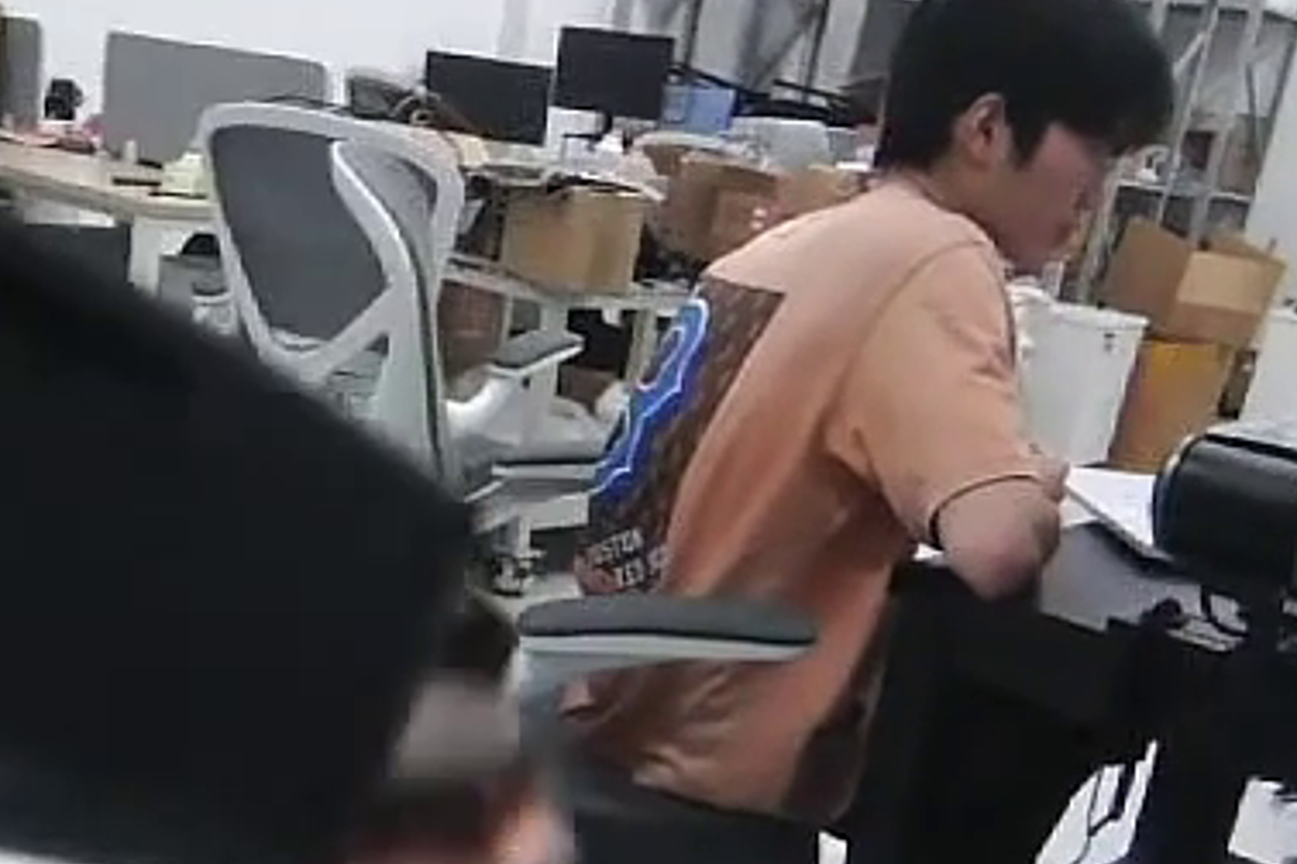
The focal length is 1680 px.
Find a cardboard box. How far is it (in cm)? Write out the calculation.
Position in the image: (1209, 294)
Edge pixels: (1184, 340), (1199, 248)
Span in the image = √((1199 - 1184)² + (340 - 248)²) = 93 px
True span ≈ 30.3 cm
Depth = focal length × true span / span in the image = 1680 × 30.3 / 93 = 547.4 cm
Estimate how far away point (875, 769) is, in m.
1.48
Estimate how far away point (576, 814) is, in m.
1.64
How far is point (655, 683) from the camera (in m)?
1.66
